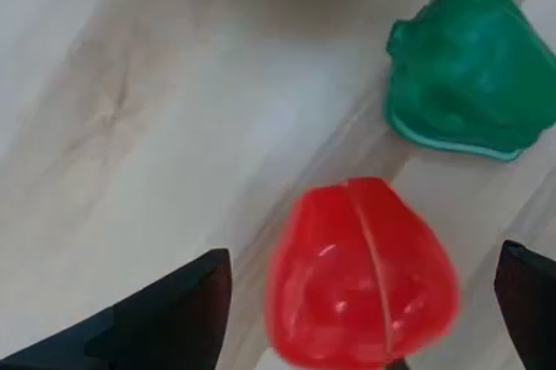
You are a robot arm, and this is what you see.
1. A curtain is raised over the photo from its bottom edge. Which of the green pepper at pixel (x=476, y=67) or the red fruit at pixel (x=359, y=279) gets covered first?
the red fruit
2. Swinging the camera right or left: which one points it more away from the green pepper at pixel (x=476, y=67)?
left
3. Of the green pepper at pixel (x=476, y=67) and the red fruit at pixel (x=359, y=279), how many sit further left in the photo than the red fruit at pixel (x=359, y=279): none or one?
none
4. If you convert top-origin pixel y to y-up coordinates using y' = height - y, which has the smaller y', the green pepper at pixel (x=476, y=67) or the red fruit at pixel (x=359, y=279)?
the red fruit
